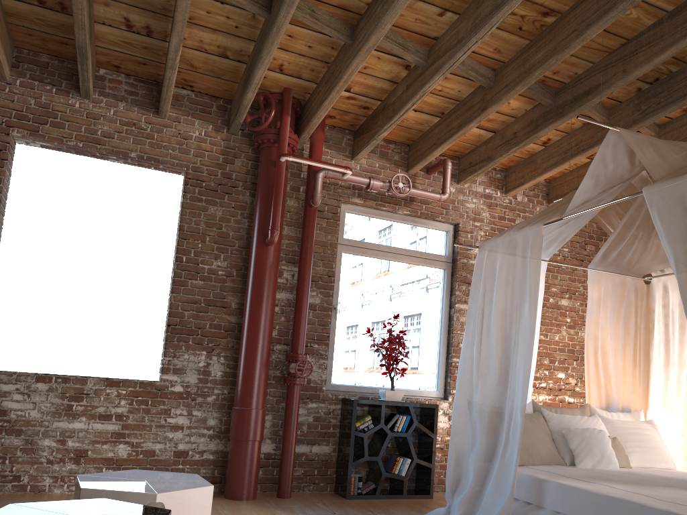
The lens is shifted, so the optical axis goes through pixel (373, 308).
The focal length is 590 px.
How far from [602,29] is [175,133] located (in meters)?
3.39

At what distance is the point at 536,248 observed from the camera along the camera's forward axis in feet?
12.8

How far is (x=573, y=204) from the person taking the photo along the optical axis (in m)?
3.91

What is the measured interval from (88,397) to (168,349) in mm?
688

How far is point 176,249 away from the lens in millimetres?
4945

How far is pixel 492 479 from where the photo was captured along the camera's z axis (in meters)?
3.90

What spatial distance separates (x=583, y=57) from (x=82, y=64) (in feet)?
11.9

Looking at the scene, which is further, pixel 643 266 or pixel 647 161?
pixel 643 266

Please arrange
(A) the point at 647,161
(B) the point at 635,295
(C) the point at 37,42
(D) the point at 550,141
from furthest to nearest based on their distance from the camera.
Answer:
(D) the point at 550,141
(B) the point at 635,295
(C) the point at 37,42
(A) the point at 647,161

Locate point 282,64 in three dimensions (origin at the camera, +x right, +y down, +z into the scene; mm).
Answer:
(-720, -1912, 4636)

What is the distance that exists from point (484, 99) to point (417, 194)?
110 centimetres

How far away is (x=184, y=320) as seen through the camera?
4.92 m

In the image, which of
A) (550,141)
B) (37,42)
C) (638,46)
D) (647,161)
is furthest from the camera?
(550,141)

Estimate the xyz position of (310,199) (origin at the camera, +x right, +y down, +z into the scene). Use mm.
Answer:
(-541, -946, 5127)

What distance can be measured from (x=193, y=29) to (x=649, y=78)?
3.45 metres

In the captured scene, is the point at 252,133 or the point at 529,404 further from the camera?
the point at 252,133

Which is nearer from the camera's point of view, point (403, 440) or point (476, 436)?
point (476, 436)

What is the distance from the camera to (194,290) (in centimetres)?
497

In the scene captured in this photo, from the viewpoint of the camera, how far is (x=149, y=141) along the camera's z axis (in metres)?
4.94

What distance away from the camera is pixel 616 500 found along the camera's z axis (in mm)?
3118

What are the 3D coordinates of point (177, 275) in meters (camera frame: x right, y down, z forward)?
(-1.63, -0.28, 4.93)

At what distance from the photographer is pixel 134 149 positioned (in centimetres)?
489

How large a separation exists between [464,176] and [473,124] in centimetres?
115
